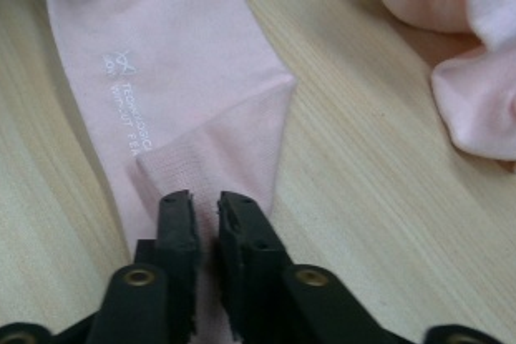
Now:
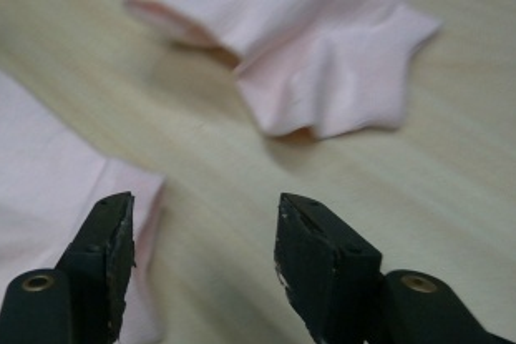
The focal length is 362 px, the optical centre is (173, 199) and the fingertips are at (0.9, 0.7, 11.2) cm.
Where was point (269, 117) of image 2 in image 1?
[467, 129]
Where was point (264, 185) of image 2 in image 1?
[446, 206]
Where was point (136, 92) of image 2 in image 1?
[311, 46]
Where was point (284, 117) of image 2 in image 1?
[499, 140]
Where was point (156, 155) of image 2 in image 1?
[330, 131]
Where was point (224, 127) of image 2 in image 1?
[409, 124]
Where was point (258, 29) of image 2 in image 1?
[515, 24]
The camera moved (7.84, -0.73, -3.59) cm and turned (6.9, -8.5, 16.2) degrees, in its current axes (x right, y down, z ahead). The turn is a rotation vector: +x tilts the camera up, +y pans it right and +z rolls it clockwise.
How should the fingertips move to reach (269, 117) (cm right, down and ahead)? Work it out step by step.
Match in image 1: (467, 129)
Lens distortion: small
Without the rotation = (467, 129) rotated by (-6.9, 8.5, -16.2) degrees = (526, 71)
Disparity in x = 526 - 269 = 257 px
Pixels from centre = 526 - 173 = 353 px
Depth = (focal length * move right - pixels from centre * move ahead) / disparity = (362 * 7.84 - 353 * (-3.59)) / 257 = (2838.08 - (-1267.27)) / 257 = 4105.35 / 257 = 16.0 cm
Right of the camera = (x - centre x) * depth / focal length = (269 - 173) * 16.0 / 362 = 4.2 cm
Down from the camera = (y - centre y) * depth / focal length = (117 - 199) * 16.0 / 362 = -3.6 cm
Offset = (right, down, depth) - fingertips = (4.2, -3.6, 16.0) - (0.9, 0.7, 11.2) = (3.3, -4.3, 4.8) cm
Would closing now pinch that exact spot? no
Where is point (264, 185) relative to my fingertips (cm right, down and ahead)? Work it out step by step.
Match in image 1: (446, 206)
Lens distortion: small
Without the rotation = (446, 206) rotated by (-6.9, 8.5, -16.2) degrees = (536, 158)
Disparity in x = 536 - 264 = 272 px
Pixels from centre = 536 - 173 = 363 px
Depth = (focal length * move right - pixels from centre * move ahead) / disparity = (362 * 7.84 - 363 * (-3.59)) / 272 = (2838.08 - (-1303.17)) / 272 = 4141.25 / 272 = 15.2 cm
Right of the camera = (x - centre x) * depth / focal length = (264 - 173) * 15.2 / 362 = 3.8 cm
Down from the camera = (y - centre y) * depth / focal length = (185 - 199) * 15.2 / 362 = -0.6 cm
Offset = (right, down, depth) - fingertips = (3.8, -0.6, 15.2) - (0.9, 0.7, 11.2) = (2.9, -1.3, 4.0) cm
Would closing now pinch that exact spot? no
